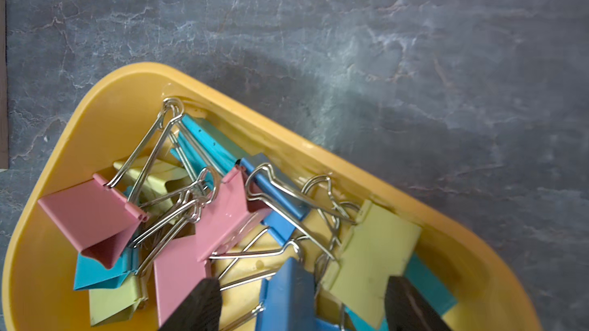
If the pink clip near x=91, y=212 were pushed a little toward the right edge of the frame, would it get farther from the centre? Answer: no
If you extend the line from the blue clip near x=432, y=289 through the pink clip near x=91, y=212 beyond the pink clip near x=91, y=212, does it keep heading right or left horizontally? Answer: left
